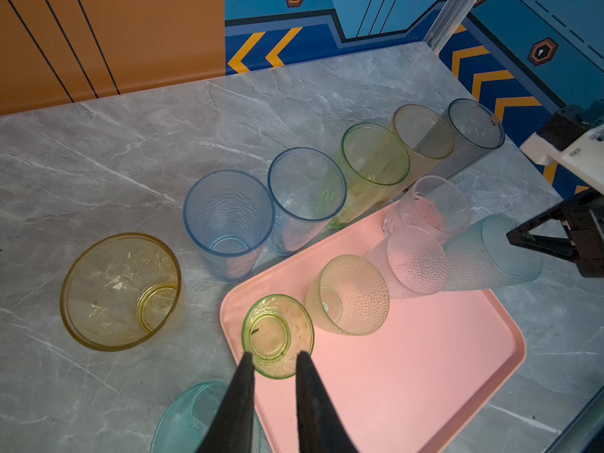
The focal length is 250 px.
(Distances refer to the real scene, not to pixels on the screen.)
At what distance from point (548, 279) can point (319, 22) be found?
61.6 cm

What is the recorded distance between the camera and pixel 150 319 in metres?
0.292

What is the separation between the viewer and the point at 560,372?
0.418 meters

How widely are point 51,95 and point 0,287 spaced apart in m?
0.293

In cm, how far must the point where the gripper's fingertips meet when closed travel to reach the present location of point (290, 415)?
25.6

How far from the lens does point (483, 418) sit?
0.361 m

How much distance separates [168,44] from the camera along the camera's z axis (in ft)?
1.322

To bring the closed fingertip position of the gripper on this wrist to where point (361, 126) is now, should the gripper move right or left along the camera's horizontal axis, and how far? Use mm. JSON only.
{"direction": "right", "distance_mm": 78}

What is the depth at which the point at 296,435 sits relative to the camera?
292 mm

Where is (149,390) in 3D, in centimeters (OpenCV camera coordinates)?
(-17.1, 17.1, 27.0)

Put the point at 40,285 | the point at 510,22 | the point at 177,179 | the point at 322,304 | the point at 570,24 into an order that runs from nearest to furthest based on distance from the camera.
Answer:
the point at 322,304
the point at 40,285
the point at 177,179
the point at 570,24
the point at 510,22

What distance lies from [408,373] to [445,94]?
580 millimetres

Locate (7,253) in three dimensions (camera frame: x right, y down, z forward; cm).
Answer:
(-36.2, 3.1, 27.7)

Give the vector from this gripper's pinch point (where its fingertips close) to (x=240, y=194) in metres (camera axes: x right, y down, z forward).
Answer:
(-0.057, -0.081, 0.169)

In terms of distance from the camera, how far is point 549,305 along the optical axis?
1.514 feet

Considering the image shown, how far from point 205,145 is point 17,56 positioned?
0.273 meters

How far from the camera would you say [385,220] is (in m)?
0.429

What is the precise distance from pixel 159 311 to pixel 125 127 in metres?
0.284

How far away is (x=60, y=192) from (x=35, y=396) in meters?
0.232

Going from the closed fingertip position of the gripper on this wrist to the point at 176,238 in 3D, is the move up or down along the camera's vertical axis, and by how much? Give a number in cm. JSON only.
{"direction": "up", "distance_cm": 3.3}

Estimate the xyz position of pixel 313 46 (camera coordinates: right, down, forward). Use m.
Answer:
(0.022, -0.373, 0.561)

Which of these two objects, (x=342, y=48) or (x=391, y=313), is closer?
(x=391, y=313)

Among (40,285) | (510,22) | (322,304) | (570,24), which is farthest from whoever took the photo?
(510,22)

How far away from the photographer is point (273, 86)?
498mm

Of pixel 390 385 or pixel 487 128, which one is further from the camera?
pixel 487 128

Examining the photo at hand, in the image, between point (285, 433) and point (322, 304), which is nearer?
point (322, 304)

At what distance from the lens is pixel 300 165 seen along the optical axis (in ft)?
0.932
